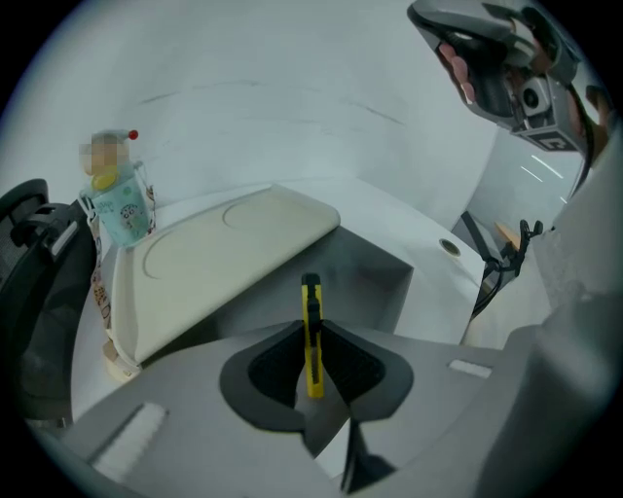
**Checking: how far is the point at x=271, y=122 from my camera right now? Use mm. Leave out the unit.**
355

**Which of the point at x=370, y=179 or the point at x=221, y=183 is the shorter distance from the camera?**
point at x=221, y=183

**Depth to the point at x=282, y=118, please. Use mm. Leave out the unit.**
361

